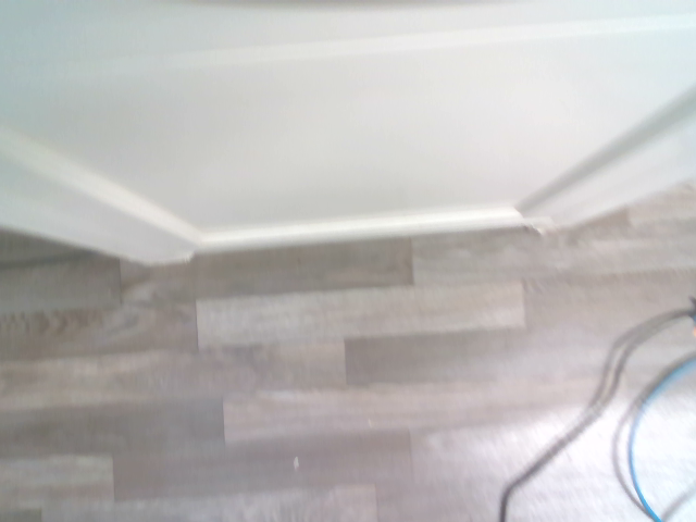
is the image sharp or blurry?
blurry and soft
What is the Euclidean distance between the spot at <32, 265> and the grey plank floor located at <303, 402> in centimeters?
About 42.4 cm.
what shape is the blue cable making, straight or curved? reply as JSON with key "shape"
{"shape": "curved"}
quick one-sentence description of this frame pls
A blurry view looking down at a wood-look plank floor beside a white panelled surface, with black and blue cables at the lower right.
